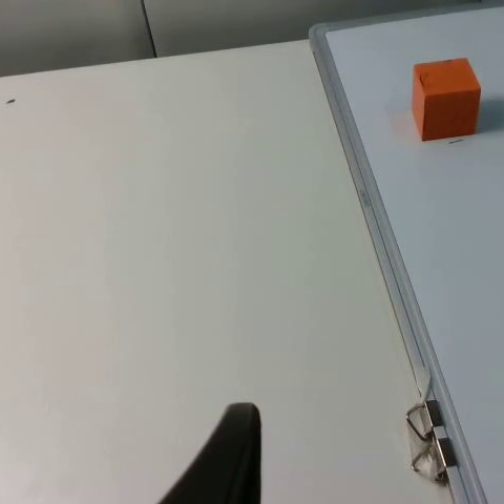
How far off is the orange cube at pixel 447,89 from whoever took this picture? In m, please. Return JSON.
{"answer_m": 0.565}
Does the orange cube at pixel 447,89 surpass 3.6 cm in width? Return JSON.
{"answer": true}
